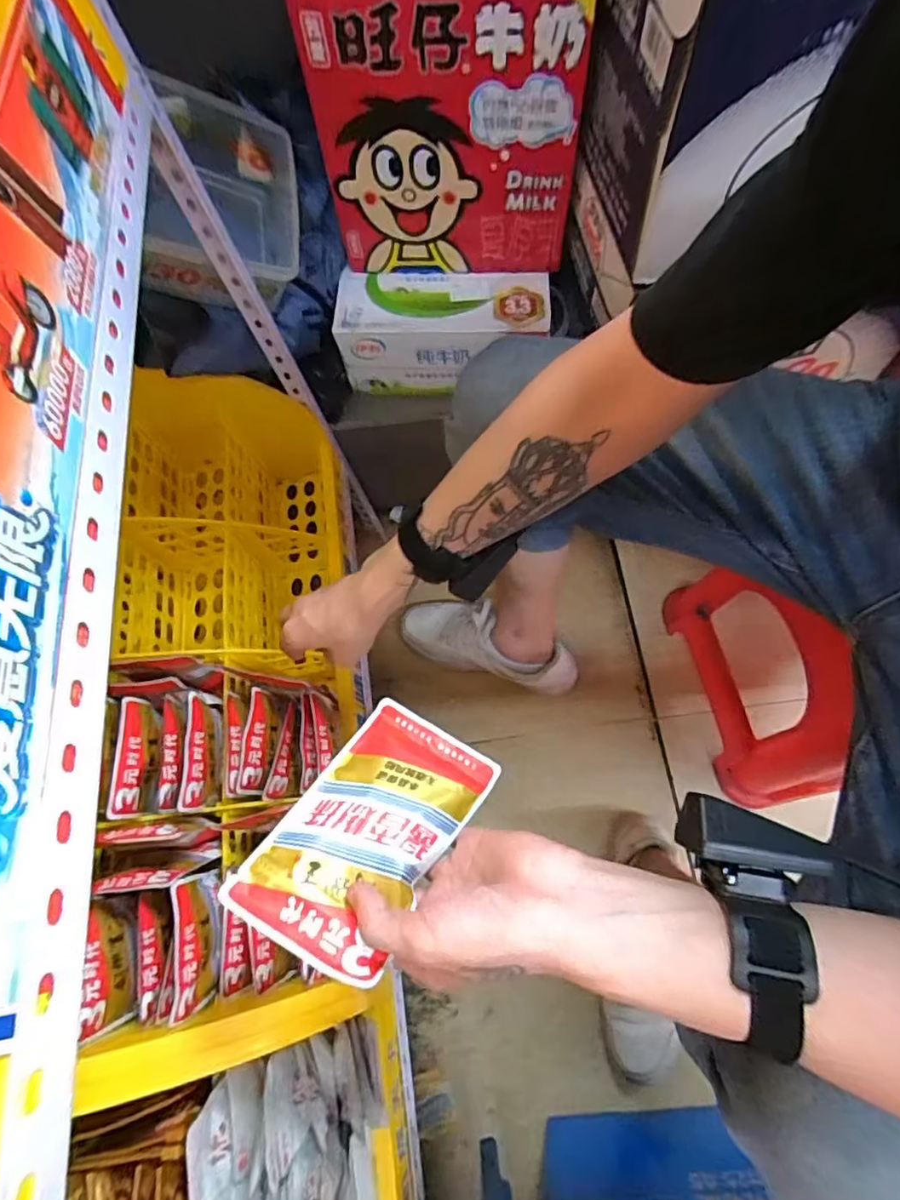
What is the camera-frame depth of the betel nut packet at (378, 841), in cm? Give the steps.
Opposite edges: (431, 723), (292, 954)
True span across the view: about 16.6 cm
Apparent span = sqrt((431 - 292)^2 + (954 - 723)^2) = 270 px
Focal length: about 560 px
Depth = focal length * true span / apparent span = 560 * 16.6 / 270 = 34.4 cm
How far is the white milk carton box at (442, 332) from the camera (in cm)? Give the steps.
Opposite edges: (332, 328), (550, 330)
True span across the view: about 29.1 cm
Apparent span = sqrt((550 - 332)^2 + (330 - 328)^2) = 218 px
Depth = focal length * true span / apparent span = 560 * 29.1 / 218 = 74.8 cm
